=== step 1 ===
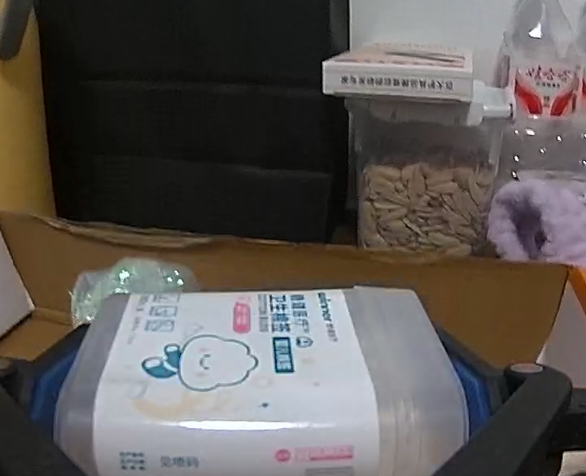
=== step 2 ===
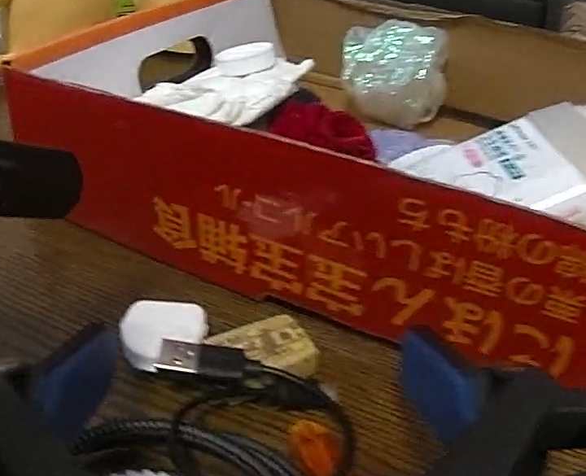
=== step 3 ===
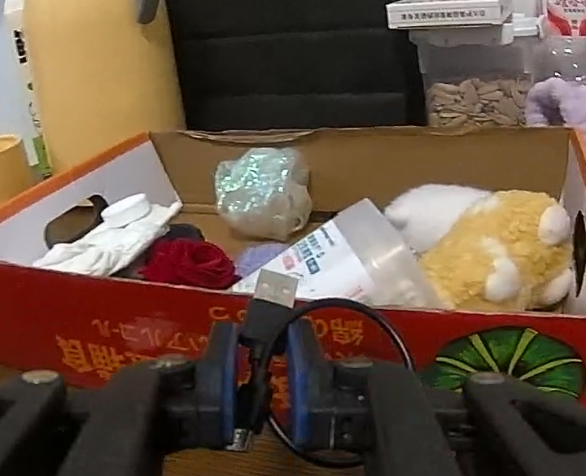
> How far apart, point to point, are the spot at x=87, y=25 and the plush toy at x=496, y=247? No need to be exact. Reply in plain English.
About 393 mm.
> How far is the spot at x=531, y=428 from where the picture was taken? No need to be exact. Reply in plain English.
Roughly 81 mm.
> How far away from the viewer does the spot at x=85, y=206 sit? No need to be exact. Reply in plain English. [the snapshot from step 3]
Somewhere near 409 mm.
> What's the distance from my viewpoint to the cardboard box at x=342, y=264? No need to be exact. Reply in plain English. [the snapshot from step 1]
Approximately 300 mm.
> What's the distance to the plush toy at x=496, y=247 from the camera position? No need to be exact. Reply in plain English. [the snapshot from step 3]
Looks like 269 mm.
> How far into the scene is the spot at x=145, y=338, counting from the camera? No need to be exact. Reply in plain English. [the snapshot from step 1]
About 108 mm.
